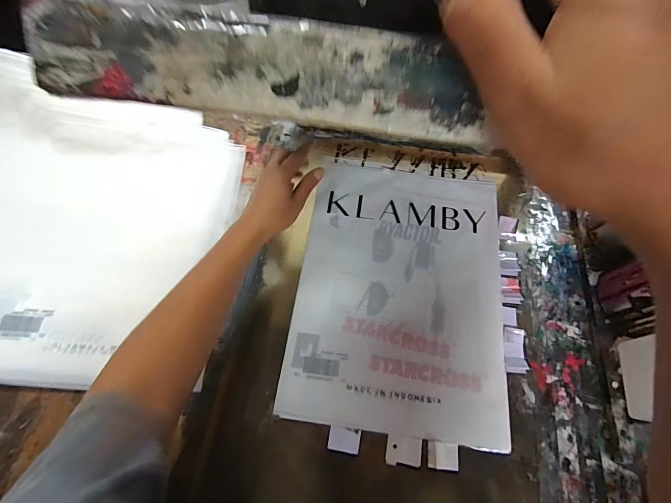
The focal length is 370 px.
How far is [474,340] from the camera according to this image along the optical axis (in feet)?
1.740

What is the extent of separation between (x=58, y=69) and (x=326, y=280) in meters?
0.432

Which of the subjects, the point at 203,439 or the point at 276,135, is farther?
the point at 276,135

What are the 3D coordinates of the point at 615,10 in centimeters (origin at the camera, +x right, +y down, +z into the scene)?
(8.2, -7.1, 10.6)

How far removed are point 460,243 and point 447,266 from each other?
4.6 centimetres

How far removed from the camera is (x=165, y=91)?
0.155 metres

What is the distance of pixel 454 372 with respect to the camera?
1.678 ft

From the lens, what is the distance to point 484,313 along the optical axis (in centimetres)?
54.6

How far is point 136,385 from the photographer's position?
36.3 centimetres

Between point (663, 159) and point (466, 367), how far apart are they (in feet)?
1.491

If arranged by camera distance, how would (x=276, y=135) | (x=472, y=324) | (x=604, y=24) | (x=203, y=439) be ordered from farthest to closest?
1. (x=276, y=135)
2. (x=472, y=324)
3. (x=203, y=439)
4. (x=604, y=24)

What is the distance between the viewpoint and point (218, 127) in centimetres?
67.5

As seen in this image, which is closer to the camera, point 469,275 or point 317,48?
point 317,48

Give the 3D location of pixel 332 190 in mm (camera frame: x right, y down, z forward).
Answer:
(-5, -104, 624)

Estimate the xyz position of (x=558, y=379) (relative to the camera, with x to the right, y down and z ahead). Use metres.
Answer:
(0.302, 0.172, 0.510)

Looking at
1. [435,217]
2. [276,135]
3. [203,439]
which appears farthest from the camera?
[276,135]

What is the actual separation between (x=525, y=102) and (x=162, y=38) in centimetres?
14.0

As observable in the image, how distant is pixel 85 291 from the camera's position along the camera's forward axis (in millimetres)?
533

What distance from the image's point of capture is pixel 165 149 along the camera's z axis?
62.8 centimetres

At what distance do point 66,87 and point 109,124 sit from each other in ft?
1.810

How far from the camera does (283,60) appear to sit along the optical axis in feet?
0.479

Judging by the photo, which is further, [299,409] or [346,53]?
[299,409]
